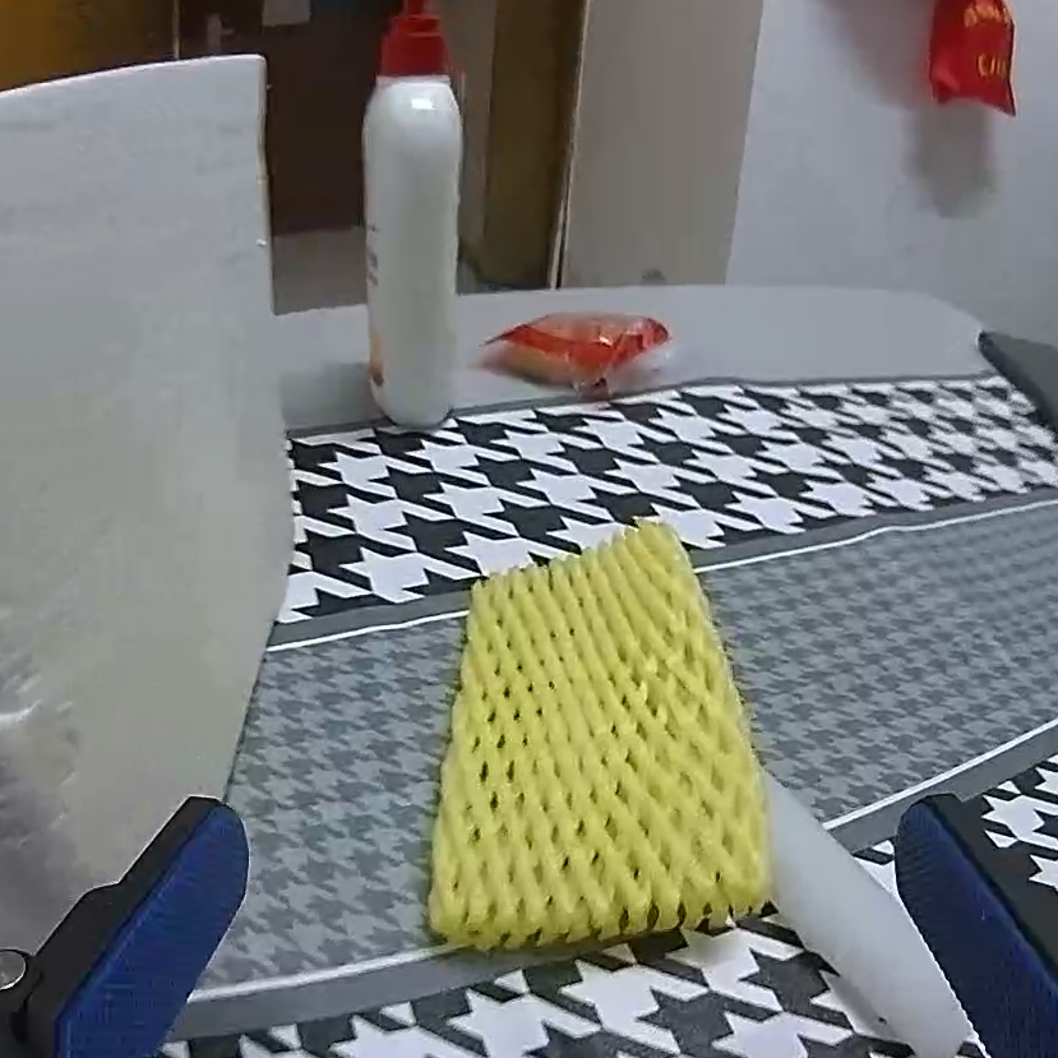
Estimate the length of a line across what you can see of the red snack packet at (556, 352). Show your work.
True size ~ 7.9 cm
Opposite edges: (487, 349), (646, 356)
Size in the image = sqrt((646 - 487)**2 + (356 - 349)**2) = 159 px
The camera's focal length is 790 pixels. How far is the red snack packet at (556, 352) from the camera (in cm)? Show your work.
Distance from the camera = focal length * true size / size in the image = 790 * 7.9 / 159 = 39.3 cm
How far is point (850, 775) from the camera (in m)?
0.20
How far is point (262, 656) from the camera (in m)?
0.22
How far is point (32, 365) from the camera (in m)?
0.09
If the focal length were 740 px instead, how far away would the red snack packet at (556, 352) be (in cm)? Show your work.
Distance from the camera = focal length * true size / size in the image = 740 * 7.9 / 159 = 36.8 cm
